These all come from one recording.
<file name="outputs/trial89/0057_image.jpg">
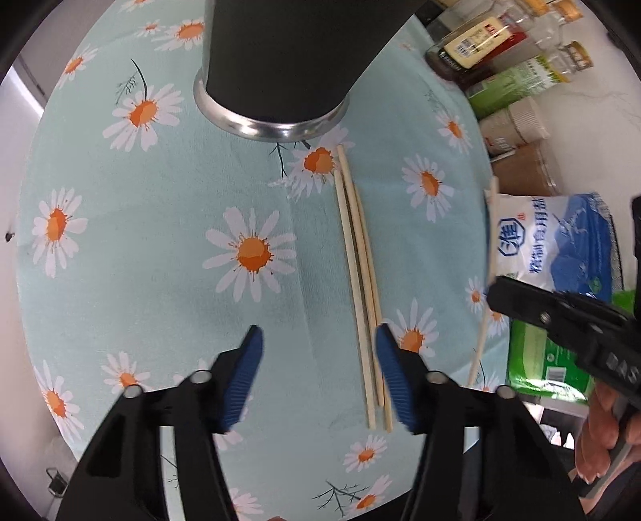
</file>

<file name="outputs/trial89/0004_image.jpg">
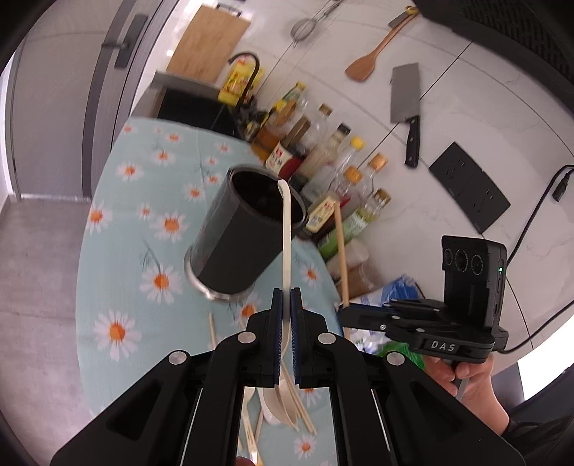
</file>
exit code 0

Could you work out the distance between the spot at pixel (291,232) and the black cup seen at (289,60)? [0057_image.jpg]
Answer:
About 9.7 centimeters.
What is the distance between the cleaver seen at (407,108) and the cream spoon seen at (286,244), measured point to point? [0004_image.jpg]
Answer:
About 47.6 centimeters.
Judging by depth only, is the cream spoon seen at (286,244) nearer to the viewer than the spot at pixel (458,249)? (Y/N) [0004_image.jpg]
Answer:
Y.
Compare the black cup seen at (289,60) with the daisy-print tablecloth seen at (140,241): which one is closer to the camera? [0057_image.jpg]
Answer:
The black cup.
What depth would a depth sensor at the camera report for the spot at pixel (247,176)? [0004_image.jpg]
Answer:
About 26.0 centimeters.
